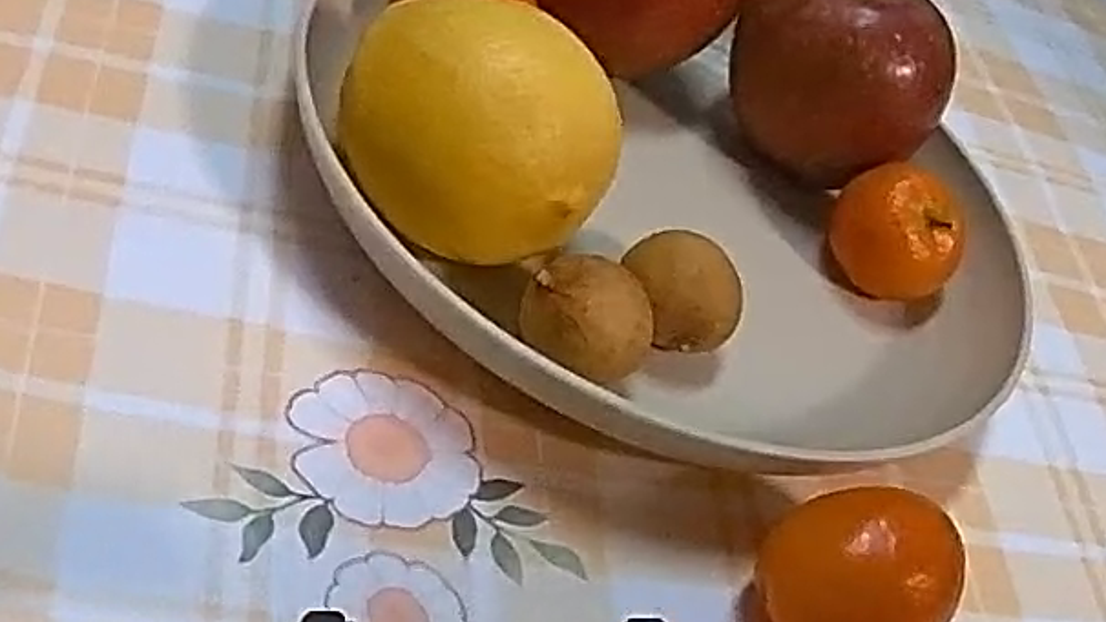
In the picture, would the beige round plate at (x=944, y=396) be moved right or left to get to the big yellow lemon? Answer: left
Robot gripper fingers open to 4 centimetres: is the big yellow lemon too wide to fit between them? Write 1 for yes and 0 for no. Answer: 1
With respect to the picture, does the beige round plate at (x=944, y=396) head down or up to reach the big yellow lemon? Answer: up
